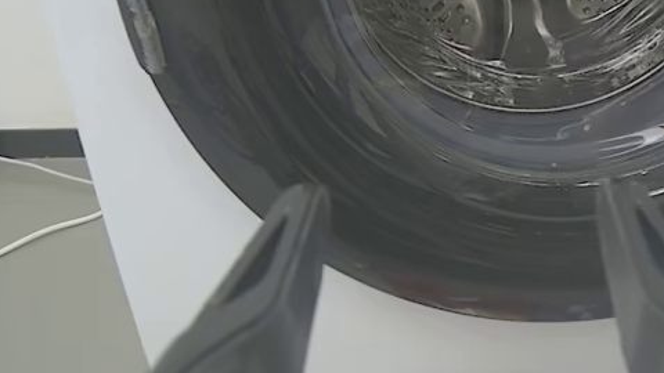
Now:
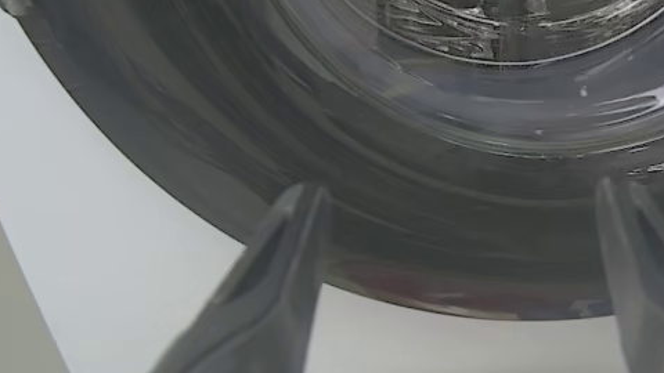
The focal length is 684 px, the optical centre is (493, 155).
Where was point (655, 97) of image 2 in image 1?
[648, 142]
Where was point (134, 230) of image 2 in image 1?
[217, 243]
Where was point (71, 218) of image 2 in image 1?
[166, 233]
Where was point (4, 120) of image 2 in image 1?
[123, 152]
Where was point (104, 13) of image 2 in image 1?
[216, 71]
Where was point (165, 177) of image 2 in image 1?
[251, 199]
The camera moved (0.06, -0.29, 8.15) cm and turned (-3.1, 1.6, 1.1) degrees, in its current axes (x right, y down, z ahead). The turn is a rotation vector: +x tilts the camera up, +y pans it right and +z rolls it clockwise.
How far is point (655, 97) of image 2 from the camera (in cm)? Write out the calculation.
In image 1: (648, 142)
Lens distortion: small
Corrected for the turn = (648, 142) rotated by (3.1, -1.6, -1.1) degrees = (628, 102)
Shift in x = 628 - 655 = -27 px
Pixels from centre = 628 - 493 = 135 px
Depth = (focal length * move right - pixels from centre * move ahead) / shift = (684 * 0.06 - 135 * 8.15) / (-27) = (41.04 - 1100.25) / (-27) = -1059.21 / (-27) = 39.2 cm
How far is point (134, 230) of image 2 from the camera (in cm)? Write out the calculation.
In image 1: (217, 243)
Lens distortion: small
Corrected for the turn = (217, 243) rotated by (3.1, -1.6, -1.1) degrees = (198, 212)
Shift in x = 198 - 134 = 64 px
Pixels from centre = 198 - 493 = -295 px
Depth = (focal length * move right - pixels from centre * move ahead) / shift = (684 * 0.06 - (-295) * 8.15) / 64 = (41.04 - (-2404.25)) / 64 = 2445.29 / 64 = 38.2 cm
